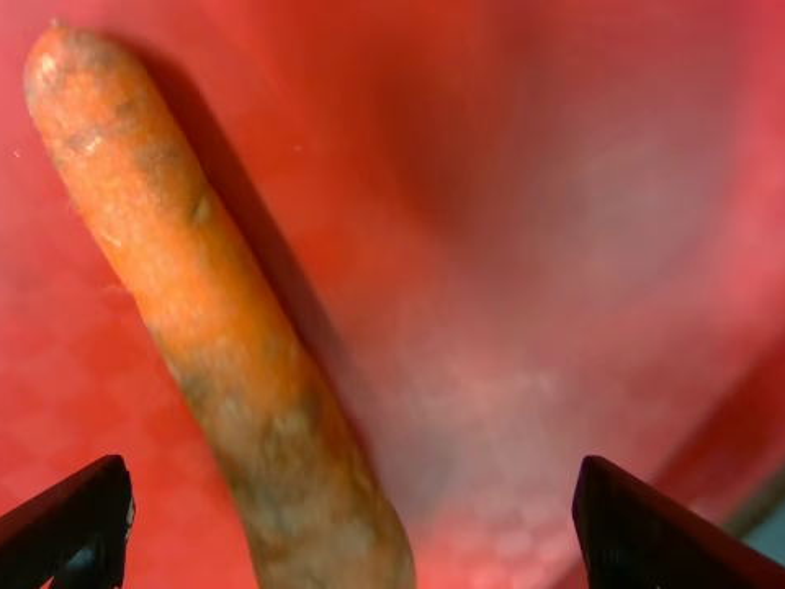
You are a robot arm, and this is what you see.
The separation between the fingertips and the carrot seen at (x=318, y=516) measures 0.013 m.
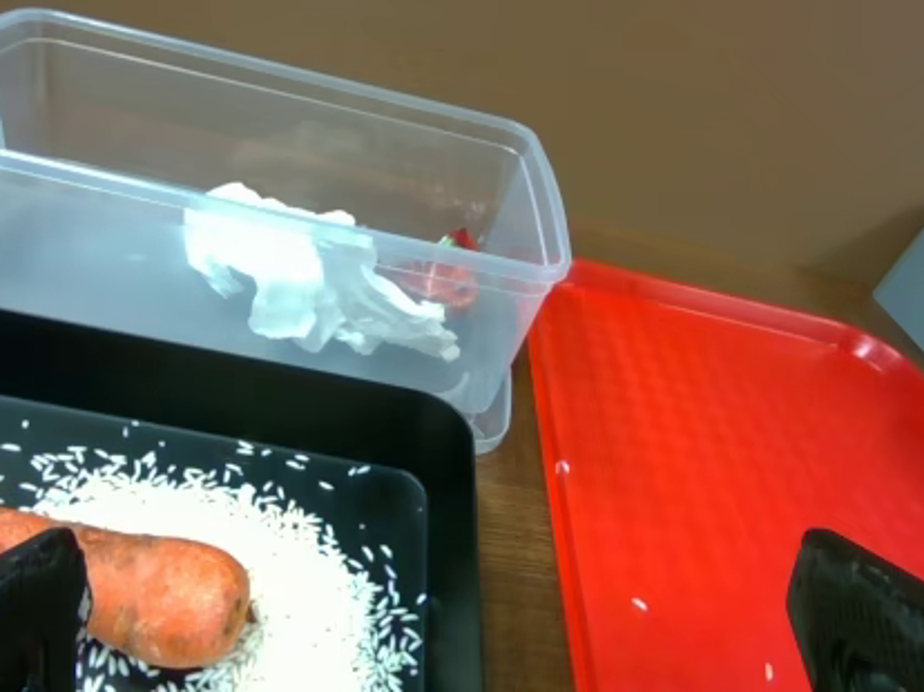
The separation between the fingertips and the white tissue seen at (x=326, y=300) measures 0.231 m.
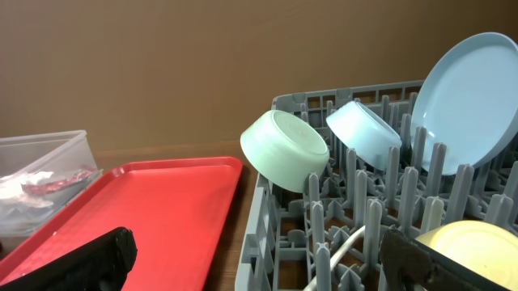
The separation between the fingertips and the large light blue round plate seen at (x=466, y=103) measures 0.404 m.
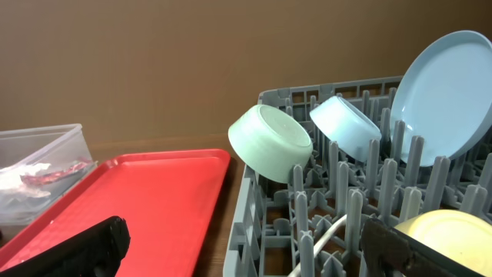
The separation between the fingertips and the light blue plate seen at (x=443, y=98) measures 0.404 m.
